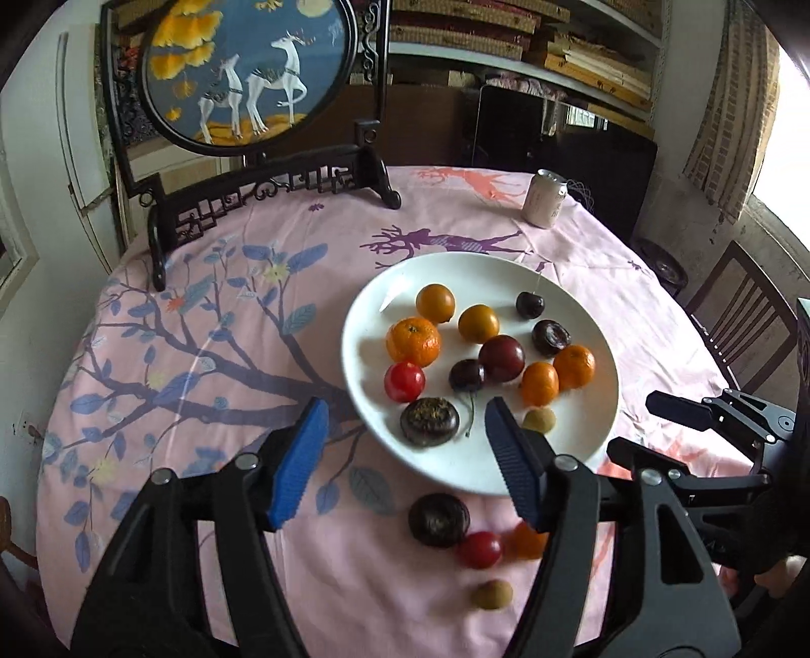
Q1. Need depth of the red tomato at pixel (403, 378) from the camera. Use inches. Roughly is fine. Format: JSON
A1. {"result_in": 9}

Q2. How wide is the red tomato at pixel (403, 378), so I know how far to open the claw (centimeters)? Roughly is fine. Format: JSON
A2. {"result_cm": 3}

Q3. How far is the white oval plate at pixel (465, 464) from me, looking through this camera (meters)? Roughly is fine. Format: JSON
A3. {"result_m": 0.20}

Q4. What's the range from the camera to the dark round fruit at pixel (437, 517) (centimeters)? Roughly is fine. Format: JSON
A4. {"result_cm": 17}

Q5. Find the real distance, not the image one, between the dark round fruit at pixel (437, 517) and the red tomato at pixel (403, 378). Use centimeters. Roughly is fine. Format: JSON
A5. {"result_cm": 10}

